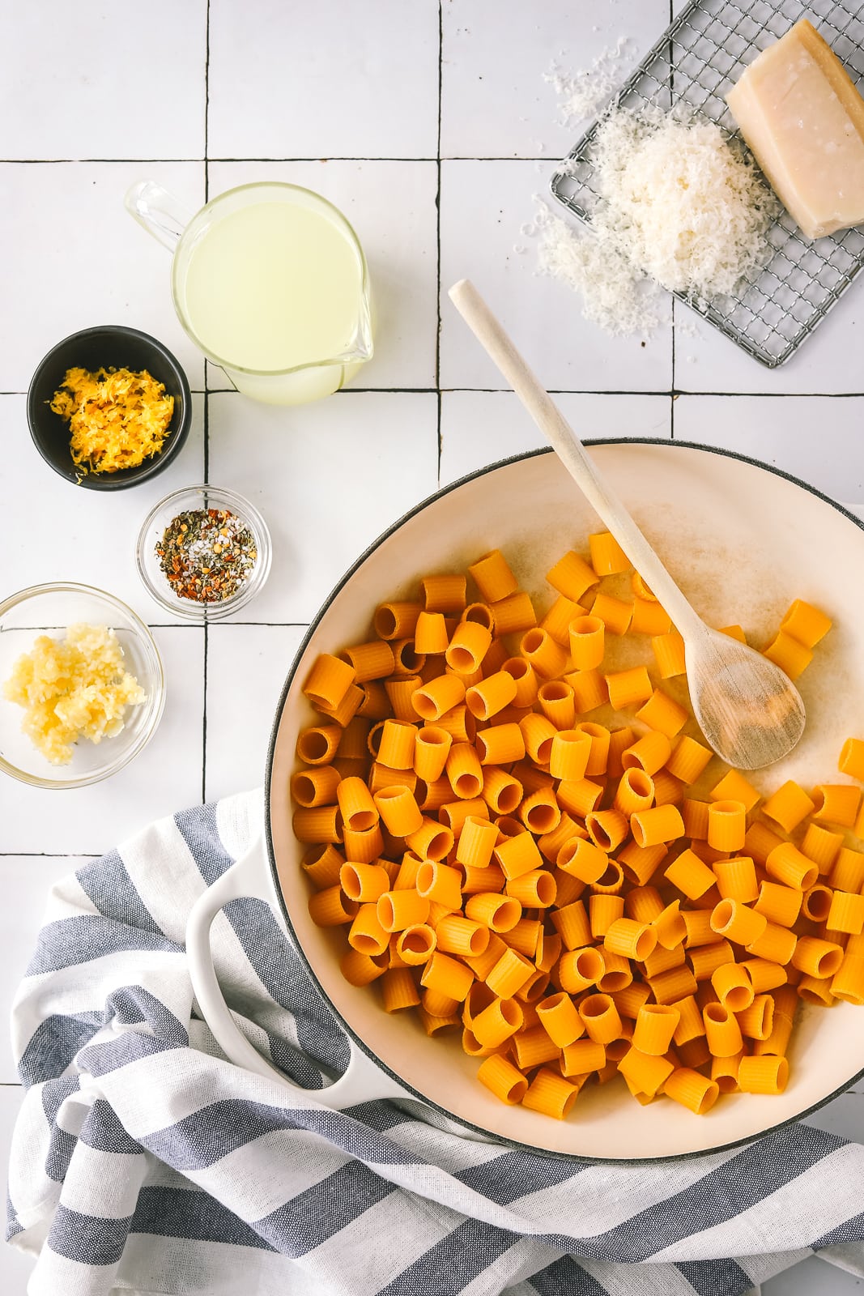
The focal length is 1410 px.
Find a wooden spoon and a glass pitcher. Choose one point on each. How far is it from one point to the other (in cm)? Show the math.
Wooden spoon: at (710, 656), depth ≈ 56.8 cm
Glass pitcher: at (266, 287), depth ≈ 59.4 cm
Gap in the image plane ≈ 24.0 cm
Depth gap = 59.4 - 56.8 = 2.6 cm
Total distance = √(gap in the image plane² + depth gap²) = √(24.0² + 2.6²) = 24.1 cm
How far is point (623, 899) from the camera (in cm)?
57.8
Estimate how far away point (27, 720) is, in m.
0.626
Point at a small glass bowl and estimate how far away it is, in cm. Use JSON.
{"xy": [158, 531], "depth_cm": 63.3}
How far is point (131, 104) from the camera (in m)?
0.634
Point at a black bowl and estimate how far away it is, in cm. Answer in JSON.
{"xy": [96, 358], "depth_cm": 62.0}
